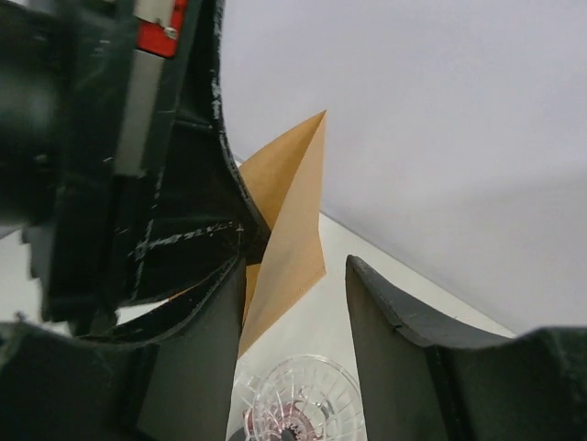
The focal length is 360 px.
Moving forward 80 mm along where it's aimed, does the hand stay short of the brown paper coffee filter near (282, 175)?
nope
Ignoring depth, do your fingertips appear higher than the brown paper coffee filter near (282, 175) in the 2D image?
nope
